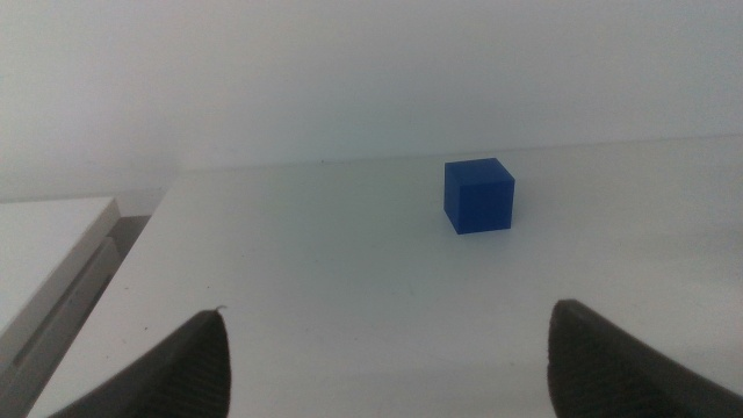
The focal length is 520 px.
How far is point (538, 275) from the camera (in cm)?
41.7
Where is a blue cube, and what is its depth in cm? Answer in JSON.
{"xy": [476, 194], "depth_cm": 45.6}
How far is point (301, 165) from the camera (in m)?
0.626
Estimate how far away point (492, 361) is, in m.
0.341
